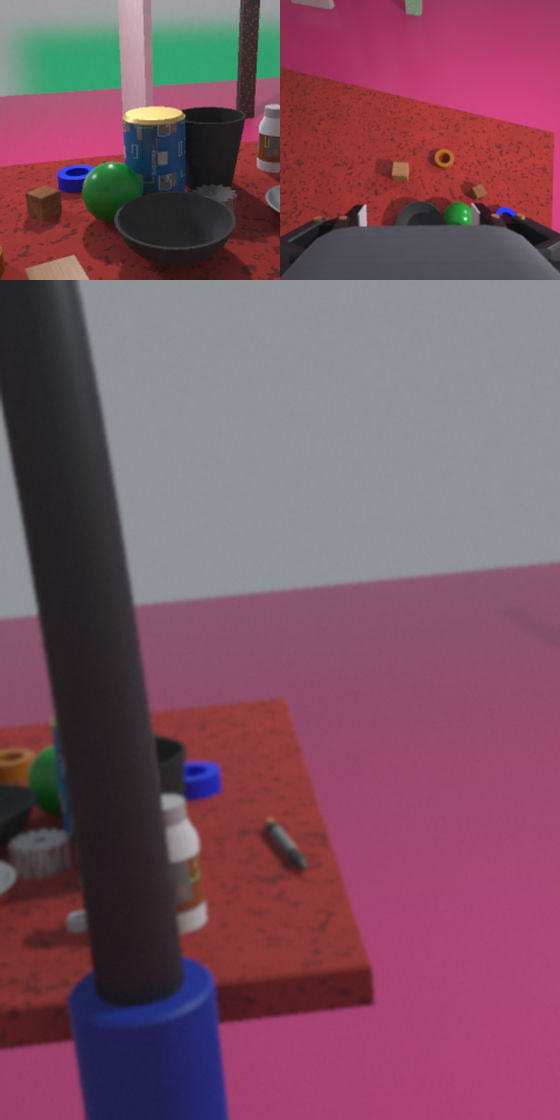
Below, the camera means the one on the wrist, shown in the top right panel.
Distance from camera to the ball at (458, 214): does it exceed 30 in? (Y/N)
N
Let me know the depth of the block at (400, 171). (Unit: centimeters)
50.7 cm
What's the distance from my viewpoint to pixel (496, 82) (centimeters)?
155.8 cm
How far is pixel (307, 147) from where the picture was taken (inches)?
23.6 in
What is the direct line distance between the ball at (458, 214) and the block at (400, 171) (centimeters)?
16.7 cm
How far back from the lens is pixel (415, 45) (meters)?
1.763 m
